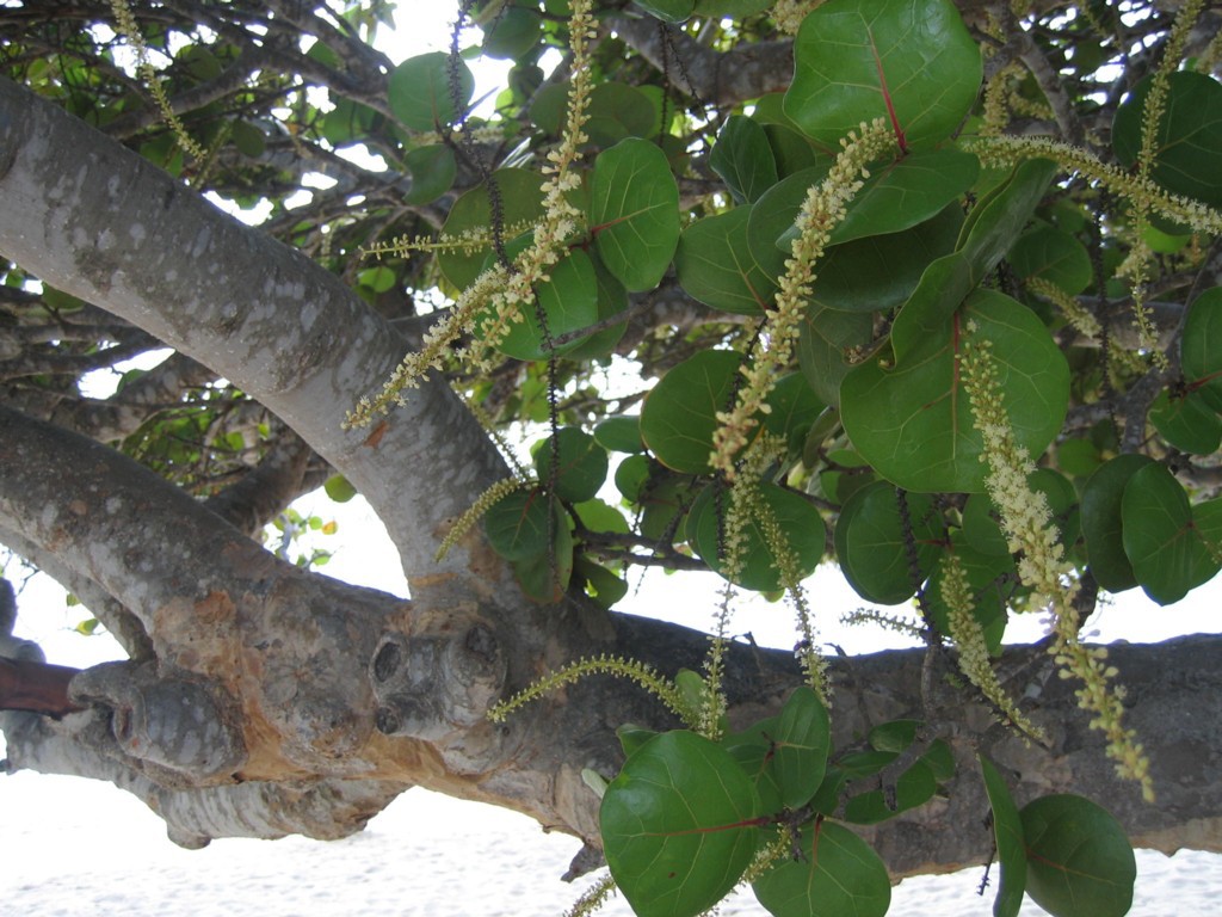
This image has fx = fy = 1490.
As the crow flies, the cream flower cluster at (1044, 560) to the large green leaf at (938, 404) is 150 millimeters.
The depth of the large green leaf at (938, 404) is 774 millimeters.
In the real world, the longest dimension of the cream flower cluster at (1044, 560) is about 217 millimeters.
The span of the cream flower cluster at (1044, 560) from edge to edge is 21 millimeters.
A ruler laid along the knot on branch at (165, 721) would read about 154 millimeters.
